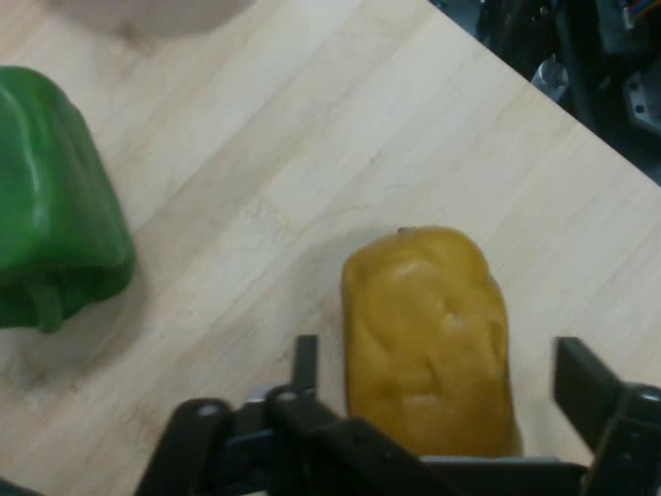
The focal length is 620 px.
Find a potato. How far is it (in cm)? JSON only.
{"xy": [429, 335], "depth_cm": 18.2}
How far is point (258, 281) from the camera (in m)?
0.245
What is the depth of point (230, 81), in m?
0.261
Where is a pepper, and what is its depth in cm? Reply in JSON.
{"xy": [51, 221], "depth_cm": 19.3}
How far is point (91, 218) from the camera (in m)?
0.211
